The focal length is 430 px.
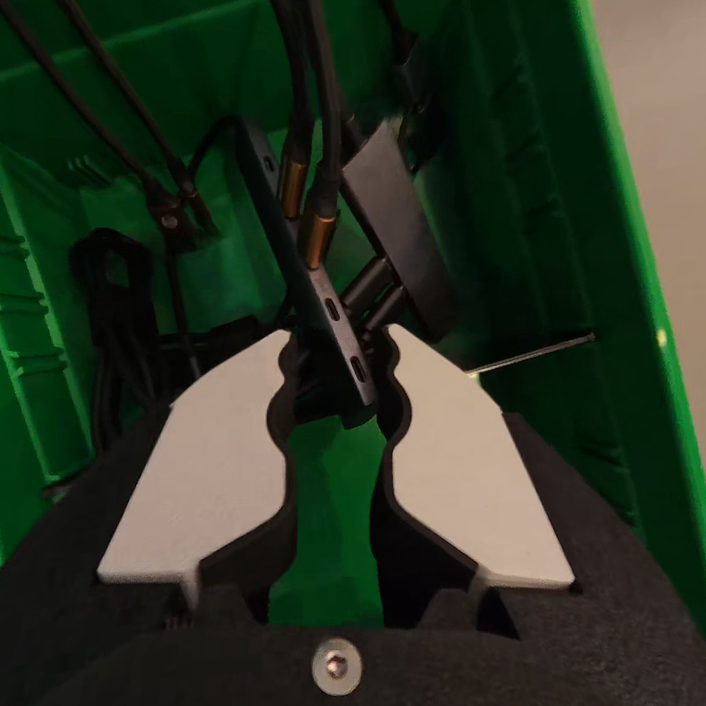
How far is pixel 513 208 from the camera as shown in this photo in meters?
0.179

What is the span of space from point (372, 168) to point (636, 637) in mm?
121

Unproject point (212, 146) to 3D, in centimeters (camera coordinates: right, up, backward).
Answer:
(-7.0, 10.2, -21.5)

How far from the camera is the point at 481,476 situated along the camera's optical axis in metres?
0.079

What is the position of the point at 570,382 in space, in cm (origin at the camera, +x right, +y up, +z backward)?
(8.6, -1.2, -17.4)

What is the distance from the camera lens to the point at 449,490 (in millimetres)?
76

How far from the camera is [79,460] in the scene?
0.167 meters

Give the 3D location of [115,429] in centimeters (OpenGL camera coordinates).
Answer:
(-9.4, -3.0, -16.8)

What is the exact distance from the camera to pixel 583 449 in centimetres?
17.7

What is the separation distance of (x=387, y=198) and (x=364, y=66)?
96 millimetres

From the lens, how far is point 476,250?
218 mm

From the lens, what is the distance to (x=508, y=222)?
0.187 meters

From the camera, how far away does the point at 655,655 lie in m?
0.055

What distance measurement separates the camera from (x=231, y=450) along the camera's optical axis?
8.2cm

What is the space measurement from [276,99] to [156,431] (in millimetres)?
168
